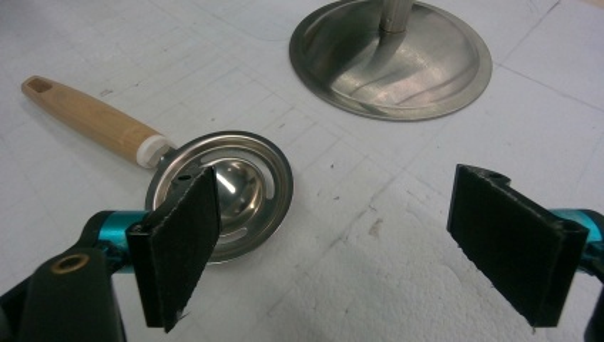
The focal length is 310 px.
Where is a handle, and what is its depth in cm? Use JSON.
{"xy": [89, 116], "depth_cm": 17.3}
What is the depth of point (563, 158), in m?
0.171
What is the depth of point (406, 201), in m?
0.158
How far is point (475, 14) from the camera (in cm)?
25.7
